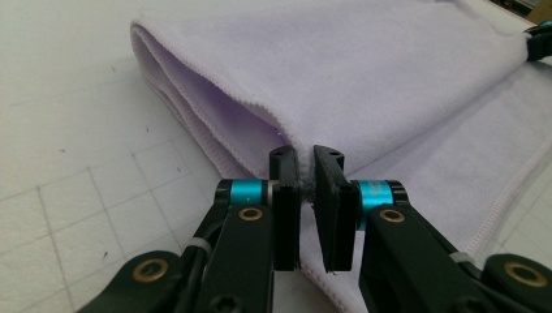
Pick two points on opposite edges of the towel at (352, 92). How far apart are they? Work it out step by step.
True size ≈ 29.7 cm
Endpoints: (133, 23), (544, 152)
Size in pixels = √((544 - 133)² + (152 - 23)²) = 431 px
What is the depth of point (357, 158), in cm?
15.9
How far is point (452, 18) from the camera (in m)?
0.323
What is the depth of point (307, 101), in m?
0.178
